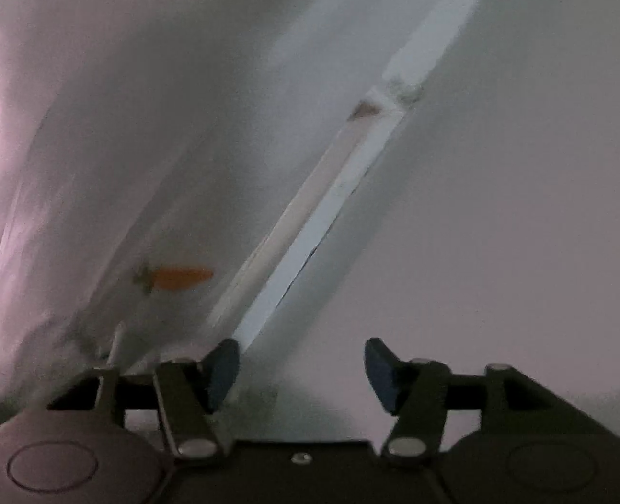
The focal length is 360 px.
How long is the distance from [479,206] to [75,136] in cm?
33.5

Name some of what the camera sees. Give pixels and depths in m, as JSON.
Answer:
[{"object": "pale wall", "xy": [513, 188], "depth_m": 0.220}]

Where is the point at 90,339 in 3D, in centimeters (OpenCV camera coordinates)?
(-21.9, 8.7, 29.9)

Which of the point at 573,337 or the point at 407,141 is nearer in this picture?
the point at 573,337

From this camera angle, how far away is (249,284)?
1.087 ft

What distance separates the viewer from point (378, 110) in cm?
31.2

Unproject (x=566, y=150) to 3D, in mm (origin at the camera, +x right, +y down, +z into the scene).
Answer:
(177, -70, 191)

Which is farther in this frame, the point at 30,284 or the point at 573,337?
the point at 30,284

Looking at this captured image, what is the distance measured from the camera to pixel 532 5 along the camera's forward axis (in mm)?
246

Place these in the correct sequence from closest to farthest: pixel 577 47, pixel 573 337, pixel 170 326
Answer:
pixel 573 337 < pixel 577 47 < pixel 170 326

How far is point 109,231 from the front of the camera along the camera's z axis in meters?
0.282

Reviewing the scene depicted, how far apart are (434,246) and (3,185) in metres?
0.394

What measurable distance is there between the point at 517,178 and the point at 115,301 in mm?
355

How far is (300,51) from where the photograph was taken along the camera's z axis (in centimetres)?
27.6

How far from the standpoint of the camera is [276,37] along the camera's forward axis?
10.48 inches

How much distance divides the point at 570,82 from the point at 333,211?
0.244 m

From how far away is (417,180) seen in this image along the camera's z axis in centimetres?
30.4

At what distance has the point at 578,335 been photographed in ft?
0.486
